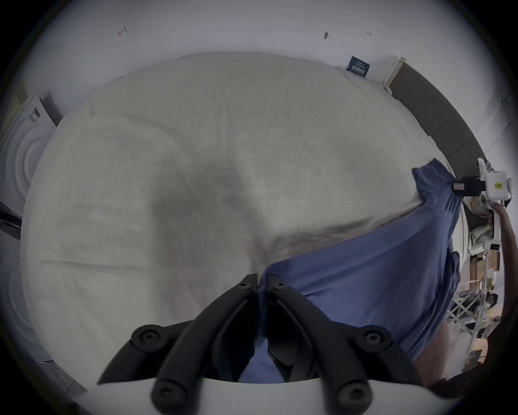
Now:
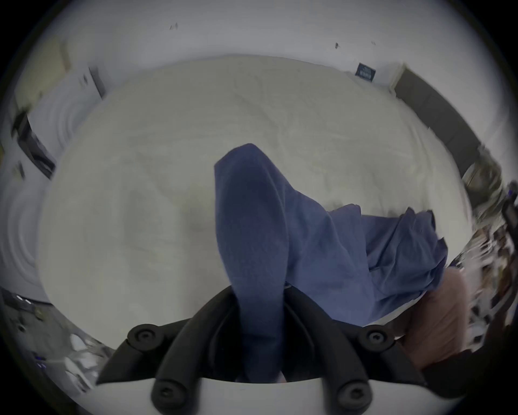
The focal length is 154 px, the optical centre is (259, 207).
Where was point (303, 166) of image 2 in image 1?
hidden
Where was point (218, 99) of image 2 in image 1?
[146, 153]
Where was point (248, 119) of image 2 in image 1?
[194, 219]
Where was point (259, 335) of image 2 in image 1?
moved
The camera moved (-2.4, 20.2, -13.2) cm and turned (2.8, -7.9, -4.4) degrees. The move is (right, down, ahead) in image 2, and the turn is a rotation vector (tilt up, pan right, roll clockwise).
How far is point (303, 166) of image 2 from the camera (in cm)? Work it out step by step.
Same point in image 1: hidden, so can't triangulate
Depth by eye ≈ 25.0 cm
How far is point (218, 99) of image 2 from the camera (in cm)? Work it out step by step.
Same point in image 1: (146, 153)
Lens distortion: too large to triangulate
Depth by eye ≈ 32.6 cm
